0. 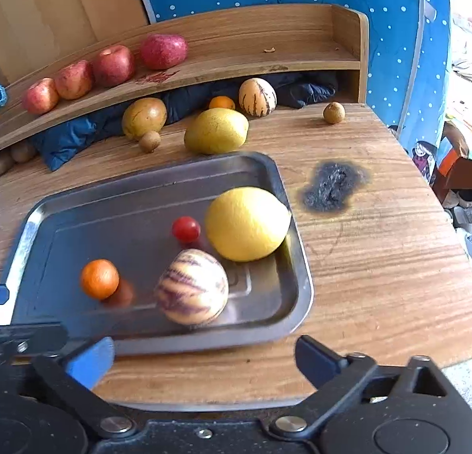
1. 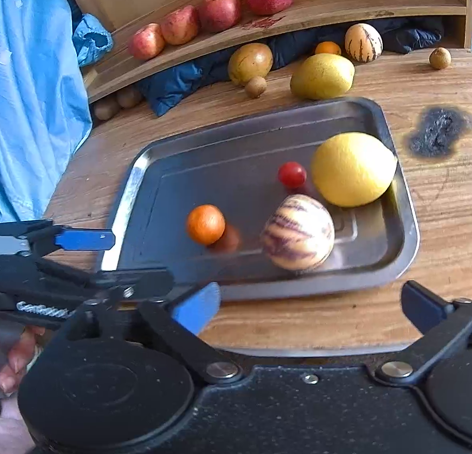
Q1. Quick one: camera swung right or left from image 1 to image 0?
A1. right

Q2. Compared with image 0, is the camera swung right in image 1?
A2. no

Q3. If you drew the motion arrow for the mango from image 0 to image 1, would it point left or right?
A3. right

